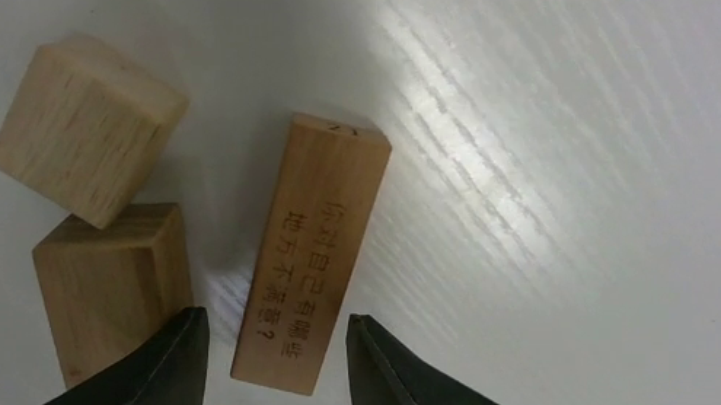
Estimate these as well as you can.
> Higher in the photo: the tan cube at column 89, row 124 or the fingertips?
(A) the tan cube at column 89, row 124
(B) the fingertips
A
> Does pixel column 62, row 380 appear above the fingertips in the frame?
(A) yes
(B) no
B
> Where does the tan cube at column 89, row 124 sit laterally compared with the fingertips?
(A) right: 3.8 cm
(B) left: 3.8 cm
B
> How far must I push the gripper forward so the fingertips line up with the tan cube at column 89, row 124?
1.6 cm
